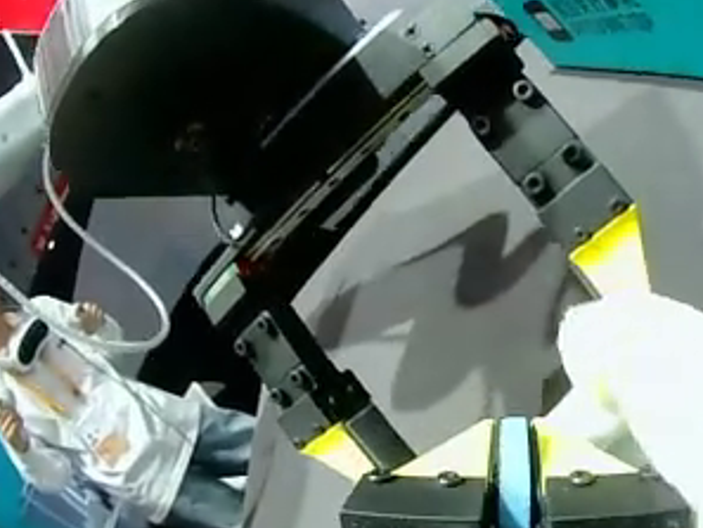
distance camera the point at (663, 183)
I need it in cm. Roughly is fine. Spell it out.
Twenty-five centimetres.
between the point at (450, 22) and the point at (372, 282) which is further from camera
The point at (372, 282).
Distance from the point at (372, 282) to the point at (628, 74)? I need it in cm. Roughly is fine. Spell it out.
Thirty-seven centimetres.
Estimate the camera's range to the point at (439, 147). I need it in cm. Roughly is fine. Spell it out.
Seventy-five centimetres.
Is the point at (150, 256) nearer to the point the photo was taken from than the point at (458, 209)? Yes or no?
No.
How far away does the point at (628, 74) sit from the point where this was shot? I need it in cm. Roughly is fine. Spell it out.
Thirty-seven centimetres.
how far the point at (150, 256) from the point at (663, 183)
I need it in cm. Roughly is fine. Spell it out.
Two hundred eighty centimetres.
